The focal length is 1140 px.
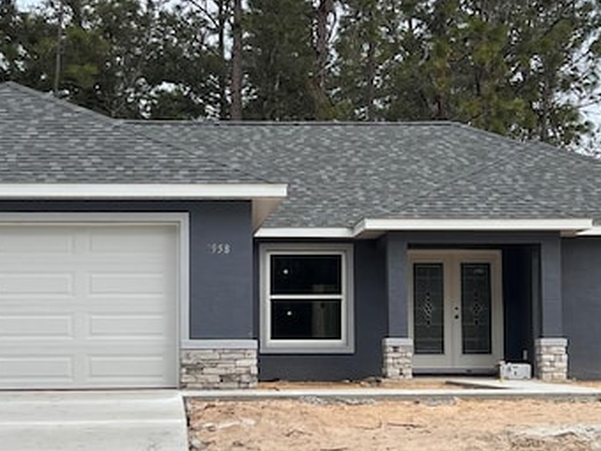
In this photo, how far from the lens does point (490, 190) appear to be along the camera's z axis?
17204 millimetres

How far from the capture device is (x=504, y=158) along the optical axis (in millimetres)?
19370

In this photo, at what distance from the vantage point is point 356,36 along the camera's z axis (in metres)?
30.7

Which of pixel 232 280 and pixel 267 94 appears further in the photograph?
pixel 267 94

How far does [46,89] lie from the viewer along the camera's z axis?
2872cm

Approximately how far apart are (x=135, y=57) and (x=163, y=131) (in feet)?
35.6

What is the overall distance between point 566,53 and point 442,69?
405 cm

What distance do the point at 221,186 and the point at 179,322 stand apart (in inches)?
67.1

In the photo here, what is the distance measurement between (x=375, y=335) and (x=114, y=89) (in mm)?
15297

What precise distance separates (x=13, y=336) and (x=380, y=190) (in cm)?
682

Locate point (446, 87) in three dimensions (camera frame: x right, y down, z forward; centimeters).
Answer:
(367, -348, 2885)

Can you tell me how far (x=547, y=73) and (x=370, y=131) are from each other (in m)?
11.4

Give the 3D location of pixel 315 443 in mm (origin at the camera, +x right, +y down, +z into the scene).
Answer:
(123, 1790, 9413)

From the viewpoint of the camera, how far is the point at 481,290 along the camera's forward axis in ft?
59.2

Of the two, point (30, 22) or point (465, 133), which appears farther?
point (30, 22)

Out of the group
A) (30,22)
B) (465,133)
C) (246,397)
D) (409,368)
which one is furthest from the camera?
(30,22)

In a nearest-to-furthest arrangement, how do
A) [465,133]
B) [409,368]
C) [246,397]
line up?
[246,397], [409,368], [465,133]

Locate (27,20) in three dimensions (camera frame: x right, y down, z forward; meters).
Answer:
(-7.06, -5.30, 29.33)

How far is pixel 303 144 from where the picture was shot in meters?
20.1

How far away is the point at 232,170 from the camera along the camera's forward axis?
13.8 meters

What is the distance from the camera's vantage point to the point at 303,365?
17048 millimetres

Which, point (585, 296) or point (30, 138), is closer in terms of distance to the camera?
point (30, 138)

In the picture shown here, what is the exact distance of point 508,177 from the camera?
18.1 m
